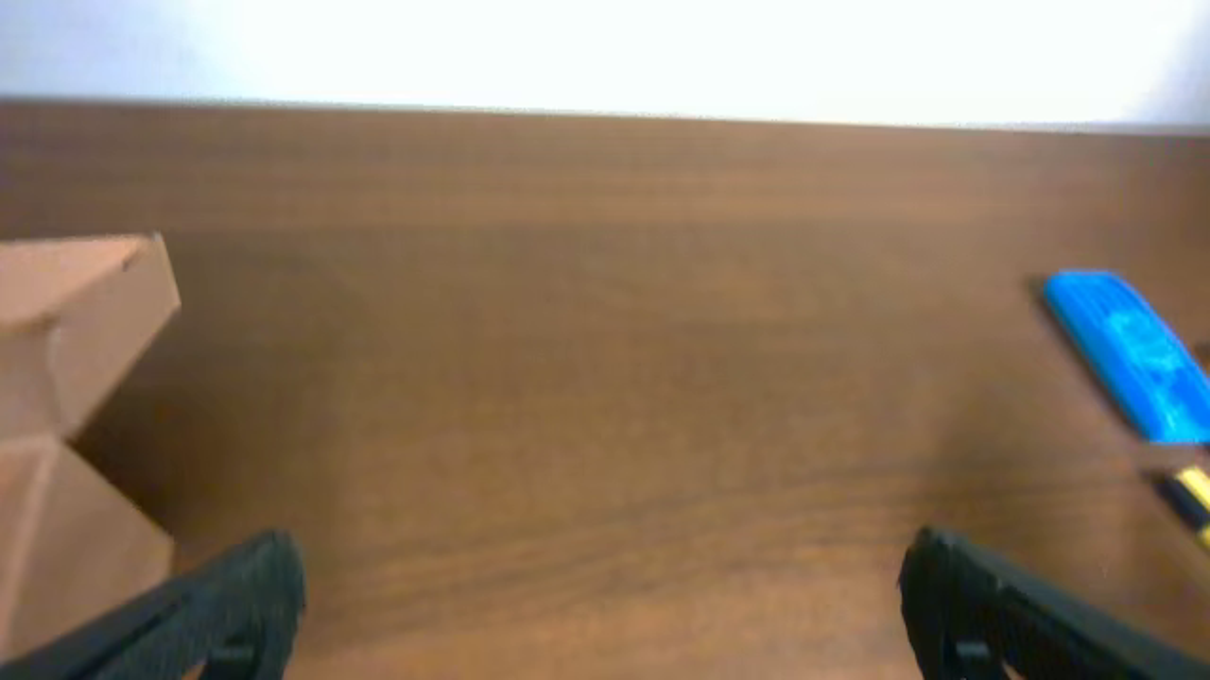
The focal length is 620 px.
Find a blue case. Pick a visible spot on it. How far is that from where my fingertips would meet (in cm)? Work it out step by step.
Where the fingertips would meet: pixel (601, 558), depth ≈ 9.5 cm
Blue case: pixel (1140, 359), depth ≈ 43.6 cm
Ahead = object depth - fingertip depth = 43.6 - 9.5 = 34.1 cm
Right of the fingertips ≈ 38.4 cm
Down from the fingertips ≈ -2.1 cm
Distance = sqrt(ahead^2 + right^2 + down^2) = sqrt(34.1^2 + 38.4^2 + (-2.1)^2) = 51.4 cm
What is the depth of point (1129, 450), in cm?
41.4
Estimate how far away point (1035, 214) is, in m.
0.572
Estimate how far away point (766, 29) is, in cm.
53.5
